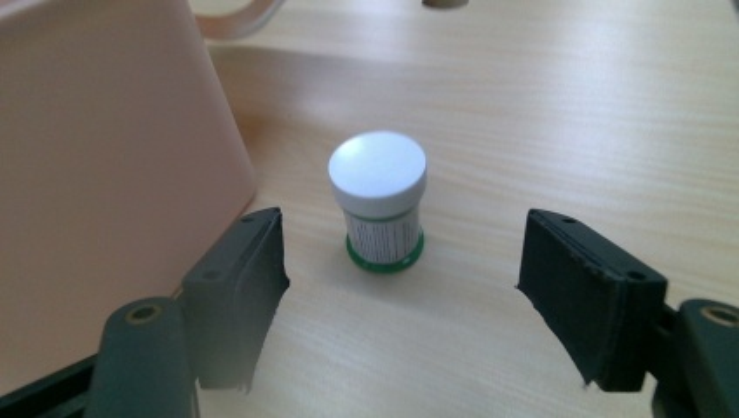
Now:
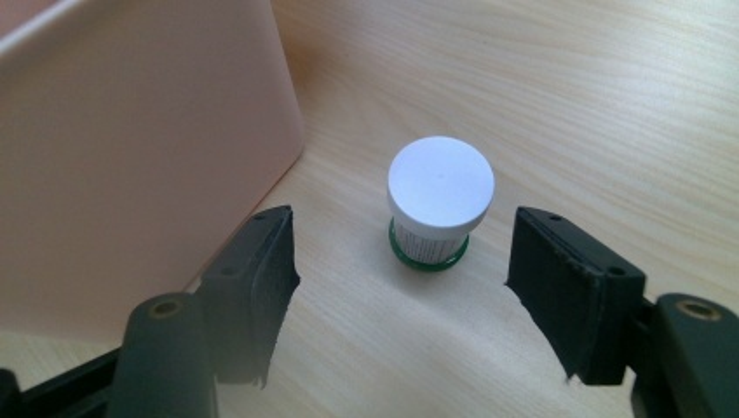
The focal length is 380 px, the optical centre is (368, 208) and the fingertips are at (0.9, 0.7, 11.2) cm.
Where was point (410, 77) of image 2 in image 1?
[349, 123]
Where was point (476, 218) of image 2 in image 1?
[417, 183]
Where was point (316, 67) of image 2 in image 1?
[262, 129]
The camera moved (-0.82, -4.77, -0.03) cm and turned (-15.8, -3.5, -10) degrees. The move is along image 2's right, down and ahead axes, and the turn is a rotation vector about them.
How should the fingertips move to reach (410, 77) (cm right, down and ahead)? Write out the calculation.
In image 1: (349, 123)
Lens distortion: small
Without the rotation = (349, 123) rotated by (15.8, 3.5, 10) degrees = (398, 3)
Parallax in y = 3 - 77 = -74 px
Pixels from centre = 3 - 208 = -205 px
Depth = (focal length * move down - pixels from centre * move ahead) / parallax = (380 * (-4.77) - (-205) * (-0.03)) / (-74) = (-1812.6 - 6.15) / (-74) = -1818.75 / (-74) = 24.6 cm
Right of the camera = (x - centre x) * depth / focal length = (410 - 368) * 24.6 / 380 = 2.7 cm
Down from the camera = (y - centre y) * depth / focal length = (77 - 208) * 24.6 / 380 = -8.5 cm
From the fingertips = (right, down, depth) - fingertips = (2.7, -8.5, 24.6) - (0.9, 0.7, 11.2) = (1.8, -9.2, 13.4) cm
Between the fingers? no
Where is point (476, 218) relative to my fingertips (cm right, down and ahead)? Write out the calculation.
In image 1: (417, 183)
Lens distortion: small
Without the rotation = (417, 183) rotated by (15.8, 3.5, 10) degrees = (458, 85)
Parallax in y = 85 - 218 = -133 px
Pixels from centre = 85 - 208 = -123 px
Depth = (focal length * move down - pixels from centre * move ahead) / parallax = (380 * (-4.77) - (-123) * (-0.03)) / (-133) = (-1812.6 - 3.69) / (-133) = -1816.29 / (-133) = 13.7 cm
Right of the camera = (x - centre x) * depth / focal length = (476 - 368) * 13.7 / 380 = 3.9 cm
Down from the camera = (y - centre y) * depth / focal length = (218 - 208) * 13.7 / 380 = 0.4 cm
From the fingertips = (right, down, depth) - fingertips = (3.9, 0.4, 13.7) - (0.9, 0.7, 11.2) = (3.0, -0.3, 2.5) cm
Between the fingers? no
